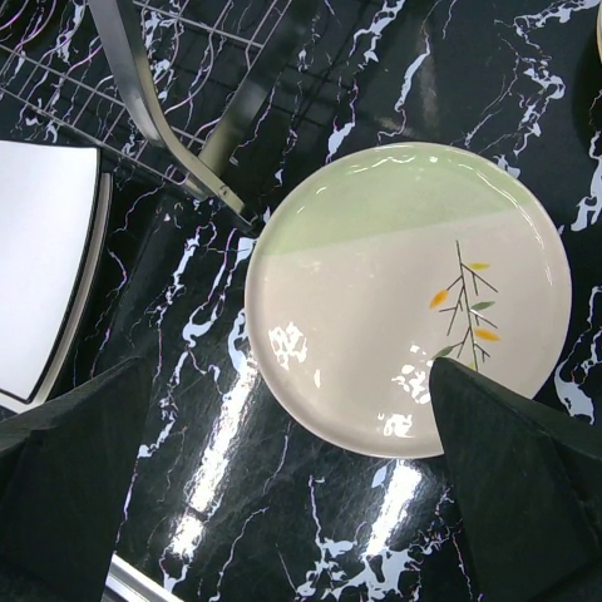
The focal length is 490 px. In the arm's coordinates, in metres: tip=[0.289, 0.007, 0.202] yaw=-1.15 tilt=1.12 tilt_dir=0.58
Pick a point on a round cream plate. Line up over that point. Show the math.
Round cream plate: pixel (408, 256)
Where the gripper would land: (378, 396)
Gap right in the image ≈ 0.025 m
Gap up in the image ≈ 0.092 m
Image right, in the arm's axes = (cos(yaw), sin(yaw)) = (cos(-1.15), sin(-1.15)) = (0.408, -0.913)
Image up, in the arm's axes = (-sin(yaw), cos(yaw)) = (0.913, 0.408)
Move = gap right × image right + gap up × image up = 0.025 × (0.408, -0.913) + 0.092 × (0.913, 0.408) = (0.094, 0.015) m
Target = tip + move = (0.289, 0.007) + (0.094, 0.015) = (0.383, 0.022) m
Distance to move = √(0.094² + 0.015²) = 0.095 m
Lined up already (within 0.02 m)? 0.095 ≥ 0.02, so no
